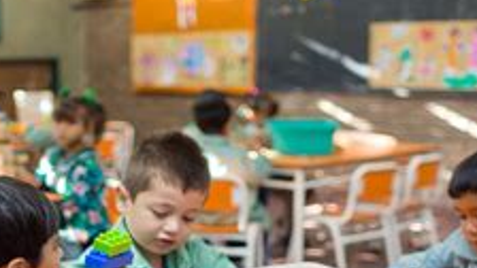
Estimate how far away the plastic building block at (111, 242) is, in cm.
137.7
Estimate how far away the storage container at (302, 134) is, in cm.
462.5
